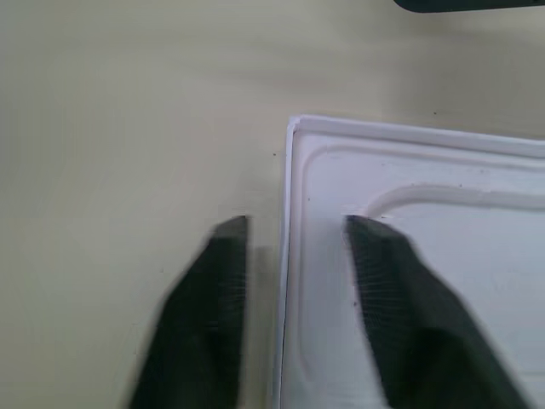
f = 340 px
the white box located at (x=477, y=256) camera range:
11.8 centimeters
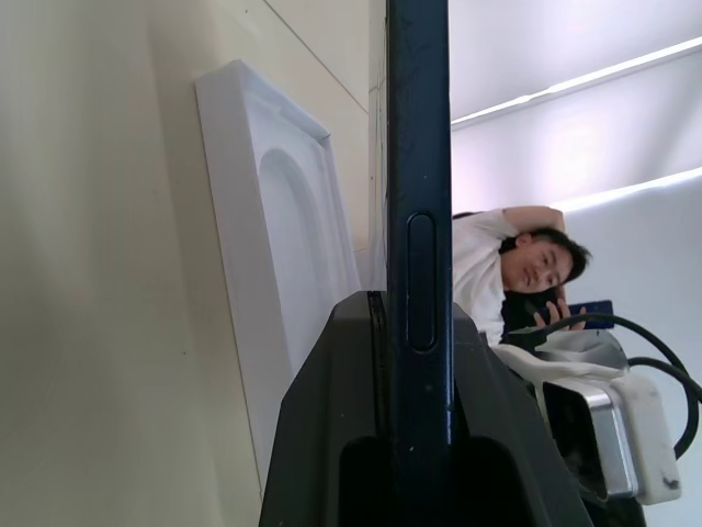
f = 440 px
the spot at (x=41, y=374) camera range:
9.7 centimeters
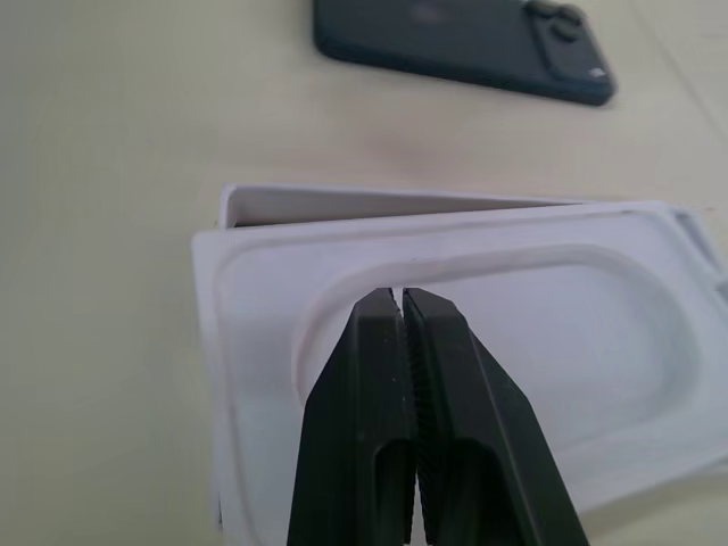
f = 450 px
the spot at (x=658, y=48) camera range:
29.7 centimeters
